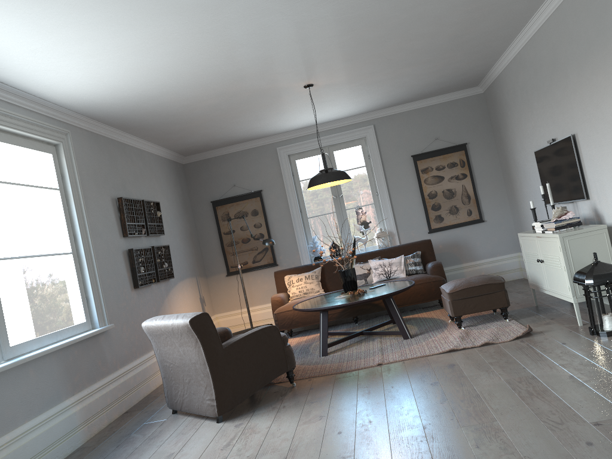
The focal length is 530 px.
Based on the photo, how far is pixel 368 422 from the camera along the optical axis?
10.3 ft

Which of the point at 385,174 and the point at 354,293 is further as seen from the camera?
the point at 385,174

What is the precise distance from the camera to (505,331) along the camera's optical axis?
4534 mm

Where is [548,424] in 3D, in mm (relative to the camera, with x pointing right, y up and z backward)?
(1192, -977, -2607)

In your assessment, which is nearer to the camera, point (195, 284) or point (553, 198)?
point (553, 198)

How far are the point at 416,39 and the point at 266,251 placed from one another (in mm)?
3883

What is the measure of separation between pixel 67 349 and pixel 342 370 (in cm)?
219

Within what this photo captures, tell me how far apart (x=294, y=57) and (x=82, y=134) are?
217 centimetres

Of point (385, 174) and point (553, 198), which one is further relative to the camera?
point (385, 174)

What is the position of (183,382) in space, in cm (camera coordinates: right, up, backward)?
(-94, -119, -404)

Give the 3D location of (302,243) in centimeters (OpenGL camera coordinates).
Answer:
(-6, -25, -771)

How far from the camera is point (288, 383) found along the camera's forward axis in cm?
445

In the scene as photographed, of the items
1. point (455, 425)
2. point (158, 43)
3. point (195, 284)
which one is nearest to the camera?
point (455, 425)

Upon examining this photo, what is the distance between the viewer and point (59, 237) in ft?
15.3

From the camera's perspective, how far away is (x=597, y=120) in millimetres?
4323

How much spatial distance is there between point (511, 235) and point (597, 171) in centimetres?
298

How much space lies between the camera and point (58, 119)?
470cm

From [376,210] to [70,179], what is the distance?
14.1ft

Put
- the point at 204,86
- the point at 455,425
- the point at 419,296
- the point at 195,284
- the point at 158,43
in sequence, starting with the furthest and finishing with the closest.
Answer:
the point at 195,284 → the point at 419,296 → the point at 204,86 → the point at 158,43 → the point at 455,425

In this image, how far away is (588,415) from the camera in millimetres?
2609

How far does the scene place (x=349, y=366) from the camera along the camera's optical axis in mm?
4513

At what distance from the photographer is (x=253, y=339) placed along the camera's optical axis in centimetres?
403

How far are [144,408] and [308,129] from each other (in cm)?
450
